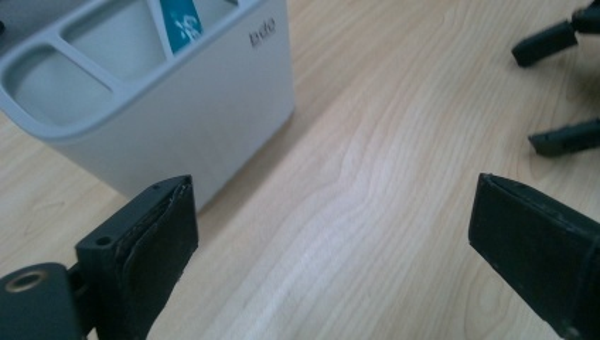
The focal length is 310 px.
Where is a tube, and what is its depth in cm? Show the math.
Pixel: (180, 21)
Endpoints: (166, 27), (199, 19)
Apparent span = √((199 − 166)² + (27 − 19)²) = 34 px
Physical span ≈ 1.8 cm
Distance from the camera = focal length × physical span ÷ apparent span = 310 × 1.8 ÷ 34 = 16.4 cm
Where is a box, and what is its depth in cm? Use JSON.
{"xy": [156, 99], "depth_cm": 13.9}
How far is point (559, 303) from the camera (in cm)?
6.7
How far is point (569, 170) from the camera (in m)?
0.22
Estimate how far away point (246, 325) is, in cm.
18.3
